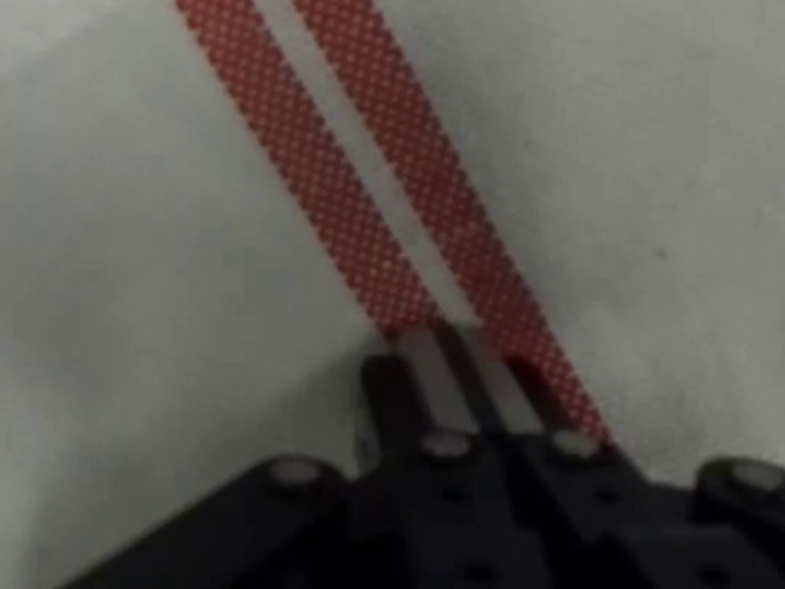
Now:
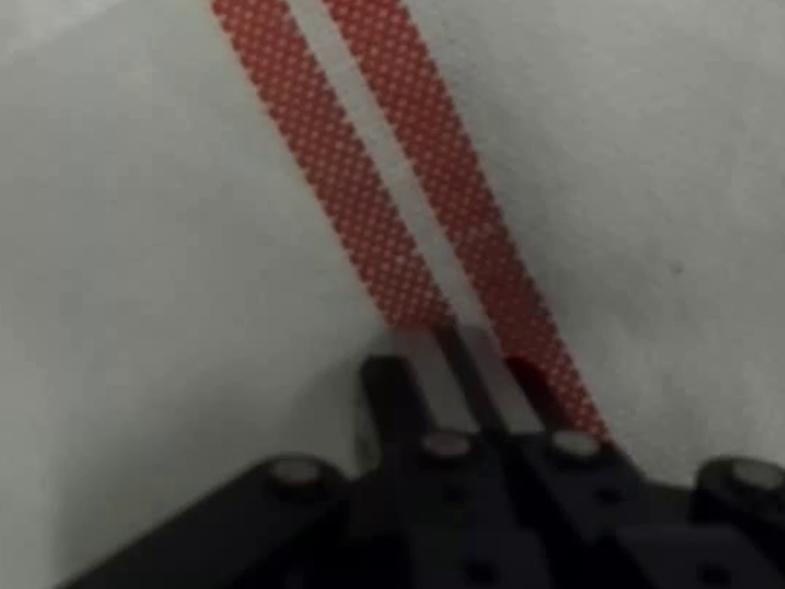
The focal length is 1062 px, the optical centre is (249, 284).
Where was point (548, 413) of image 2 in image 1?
on the gripper
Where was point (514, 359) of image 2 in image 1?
moved
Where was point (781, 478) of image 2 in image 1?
on the gripper
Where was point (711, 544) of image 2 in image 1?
on the gripper
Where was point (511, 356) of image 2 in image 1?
moved
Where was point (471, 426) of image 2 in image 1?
on the gripper
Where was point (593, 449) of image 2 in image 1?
on the gripper
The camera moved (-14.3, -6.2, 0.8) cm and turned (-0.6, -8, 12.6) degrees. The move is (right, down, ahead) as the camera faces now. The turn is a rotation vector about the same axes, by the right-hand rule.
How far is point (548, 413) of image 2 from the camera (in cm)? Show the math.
Match in image 1: it moves with the camera, so can't triangulate
Depth by eye ≈ 15.8 cm
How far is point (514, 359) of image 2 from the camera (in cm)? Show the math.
Match in image 1: it moved, so can't triangulate
Depth by eye ≈ 17.3 cm
